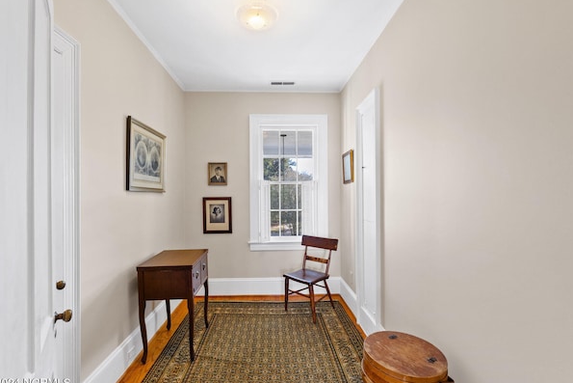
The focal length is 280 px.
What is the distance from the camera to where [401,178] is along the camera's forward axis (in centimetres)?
206

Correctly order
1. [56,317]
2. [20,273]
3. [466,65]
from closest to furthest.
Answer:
[20,273] → [56,317] → [466,65]

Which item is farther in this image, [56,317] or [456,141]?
[456,141]

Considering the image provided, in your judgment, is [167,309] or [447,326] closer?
[447,326]

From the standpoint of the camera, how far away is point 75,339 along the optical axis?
1.65 meters

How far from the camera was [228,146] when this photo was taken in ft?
12.7

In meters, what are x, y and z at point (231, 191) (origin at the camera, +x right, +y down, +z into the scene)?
(-0.74, 0.00, 3.85)

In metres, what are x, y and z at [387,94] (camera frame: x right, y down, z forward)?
(0.82, -0.79, 2.30)

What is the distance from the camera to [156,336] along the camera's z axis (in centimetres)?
274

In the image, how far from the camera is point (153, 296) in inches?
90.6

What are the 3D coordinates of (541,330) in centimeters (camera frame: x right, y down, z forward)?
(89, 48, 96)

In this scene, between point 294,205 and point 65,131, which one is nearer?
point 65,131

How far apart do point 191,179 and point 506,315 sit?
3.53m

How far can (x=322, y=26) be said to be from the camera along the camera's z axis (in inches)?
94.6

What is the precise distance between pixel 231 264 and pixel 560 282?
3411 millimetres

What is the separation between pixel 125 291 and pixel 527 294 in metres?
2.53

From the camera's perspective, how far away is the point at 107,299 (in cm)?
203

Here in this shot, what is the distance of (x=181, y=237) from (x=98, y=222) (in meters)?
1.81

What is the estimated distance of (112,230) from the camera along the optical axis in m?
2.09

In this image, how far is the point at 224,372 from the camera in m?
2.17

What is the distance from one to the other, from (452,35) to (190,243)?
138 inches

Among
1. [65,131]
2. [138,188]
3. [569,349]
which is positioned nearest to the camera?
[569,349]

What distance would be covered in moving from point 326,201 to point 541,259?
2.90 meters
